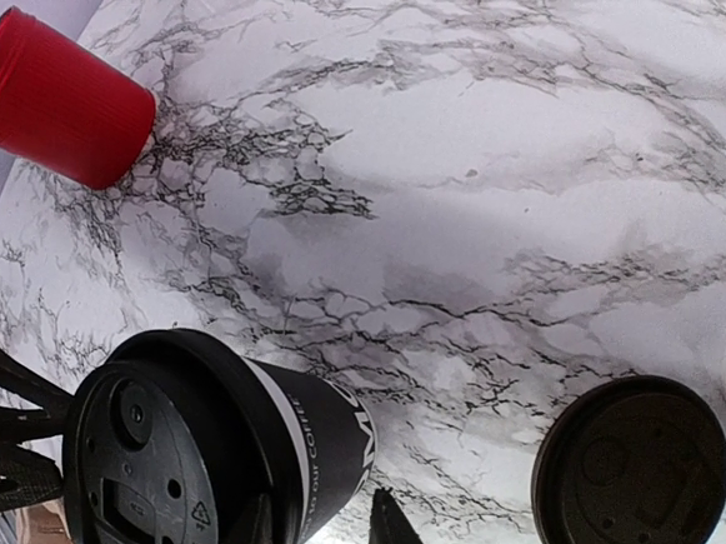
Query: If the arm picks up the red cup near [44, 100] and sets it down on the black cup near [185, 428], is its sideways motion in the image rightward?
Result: Yes
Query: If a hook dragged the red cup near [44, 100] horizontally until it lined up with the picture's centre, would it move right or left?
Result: Right
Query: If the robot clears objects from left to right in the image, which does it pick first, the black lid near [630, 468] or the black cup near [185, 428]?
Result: The black cup
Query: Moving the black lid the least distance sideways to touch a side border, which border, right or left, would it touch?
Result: Right
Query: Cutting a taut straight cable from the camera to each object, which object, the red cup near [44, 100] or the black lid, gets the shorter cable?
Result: The black lid
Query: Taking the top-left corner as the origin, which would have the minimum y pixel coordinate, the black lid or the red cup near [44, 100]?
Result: The red cup
